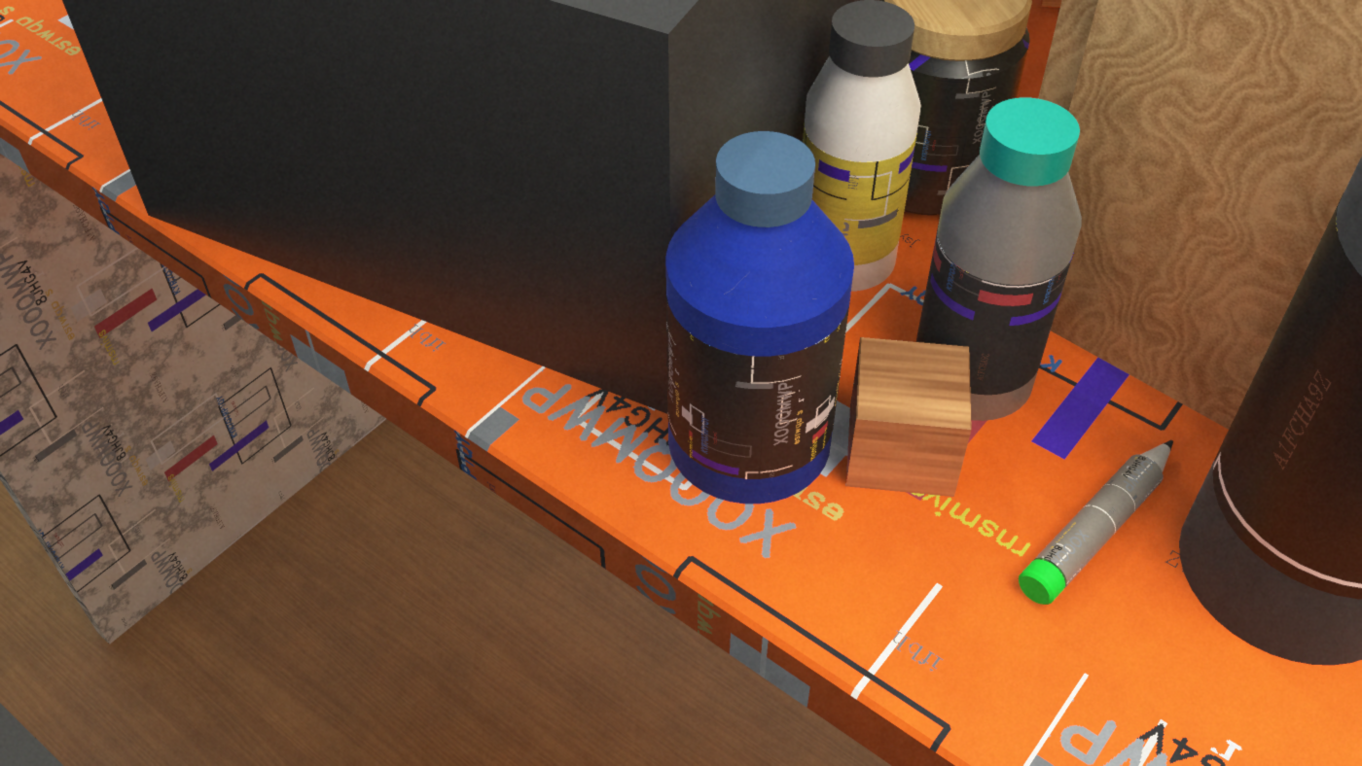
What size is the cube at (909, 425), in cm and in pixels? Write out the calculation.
True size ≈ 5.4 cm
Endpoints: (904, 491), (917, 342)
Apparent size = √((917 - 904)² + (491 - 342)²) = 150 px
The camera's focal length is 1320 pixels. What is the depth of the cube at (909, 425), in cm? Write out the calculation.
Distance = focal length × true size / apparent size = 1320 × 5.4 / 150 = 47.5 cm
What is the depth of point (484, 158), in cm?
45.3
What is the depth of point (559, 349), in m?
0.51
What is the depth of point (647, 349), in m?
0.48
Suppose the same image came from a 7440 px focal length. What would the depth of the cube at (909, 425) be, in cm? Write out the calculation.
Distance = focal length × true size / apparent size = 7440 × 5.4 / 150 = 267.8 cm
